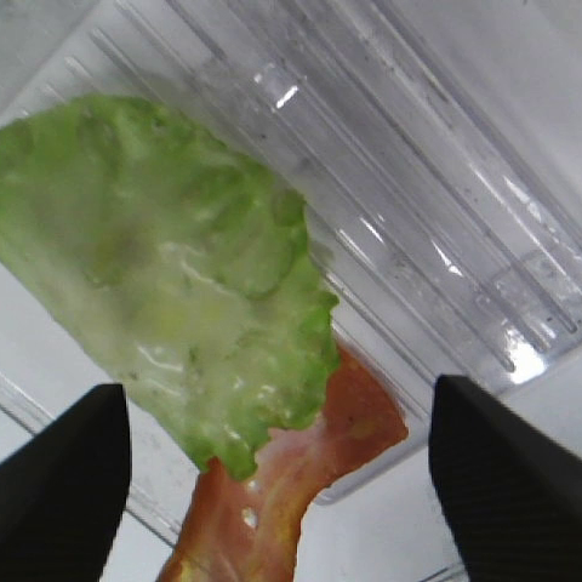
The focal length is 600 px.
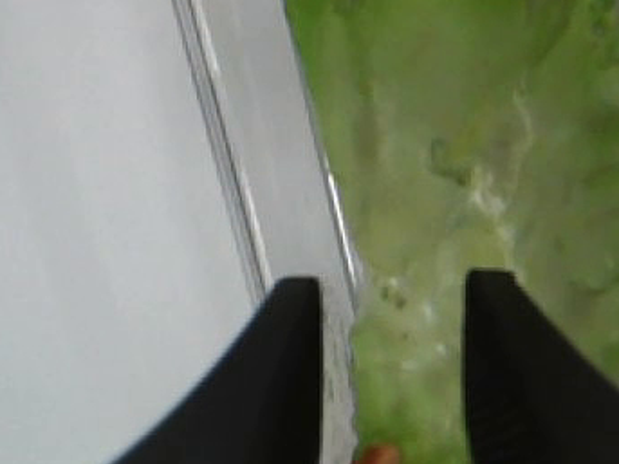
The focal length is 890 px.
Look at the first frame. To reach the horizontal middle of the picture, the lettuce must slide right.
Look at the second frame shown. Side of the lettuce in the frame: right.
